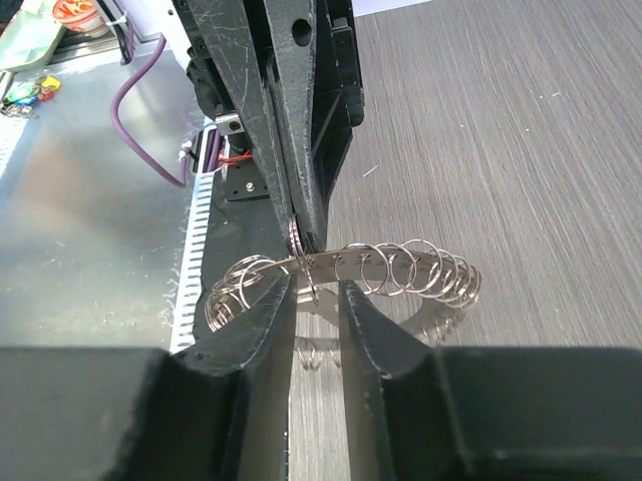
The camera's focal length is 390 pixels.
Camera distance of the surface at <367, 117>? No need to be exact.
about 0.51 m

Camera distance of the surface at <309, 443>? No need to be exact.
about 0.34 m

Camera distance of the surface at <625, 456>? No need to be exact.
about 0.03 m

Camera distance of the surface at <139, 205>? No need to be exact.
about 0.51 m

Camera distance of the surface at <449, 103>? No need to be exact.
about 0.49 m

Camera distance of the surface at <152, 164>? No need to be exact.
about 0.37 m

